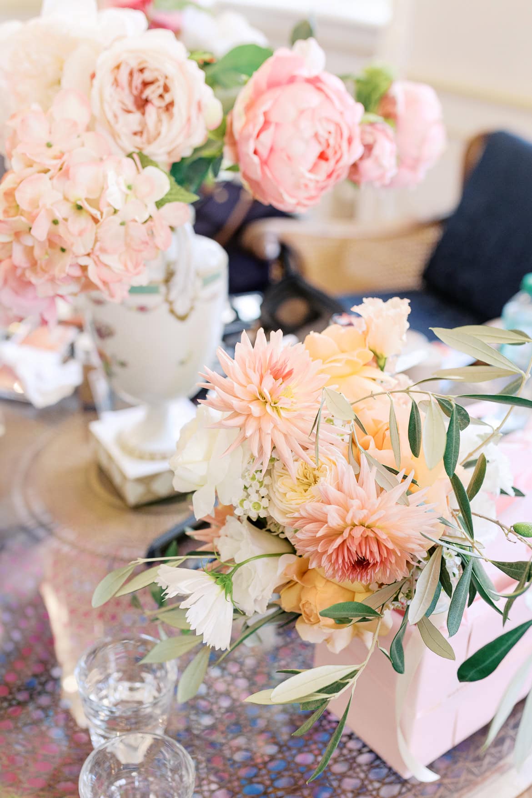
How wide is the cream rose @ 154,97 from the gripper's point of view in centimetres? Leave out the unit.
10.6
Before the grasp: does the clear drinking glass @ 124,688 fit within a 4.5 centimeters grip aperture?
No.
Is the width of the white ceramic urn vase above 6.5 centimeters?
Yes.
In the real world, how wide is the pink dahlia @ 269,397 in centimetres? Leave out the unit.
9.9
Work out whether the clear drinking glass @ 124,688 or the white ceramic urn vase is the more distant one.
white ceramic urn vase
